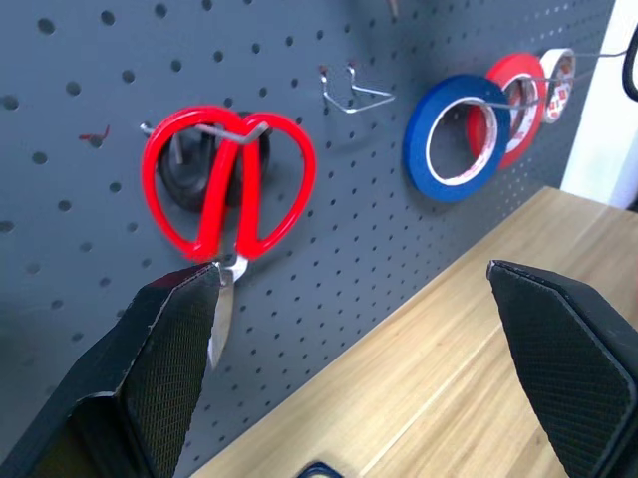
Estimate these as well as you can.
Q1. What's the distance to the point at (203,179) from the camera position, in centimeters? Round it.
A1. around 20 cm

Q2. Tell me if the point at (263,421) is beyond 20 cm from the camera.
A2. yes

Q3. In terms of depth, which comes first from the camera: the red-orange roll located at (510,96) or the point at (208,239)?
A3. the point at (208,239)

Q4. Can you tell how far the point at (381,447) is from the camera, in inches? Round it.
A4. around 13 in

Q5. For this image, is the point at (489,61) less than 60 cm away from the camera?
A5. yes

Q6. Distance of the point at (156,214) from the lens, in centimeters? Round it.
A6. around 20 cm

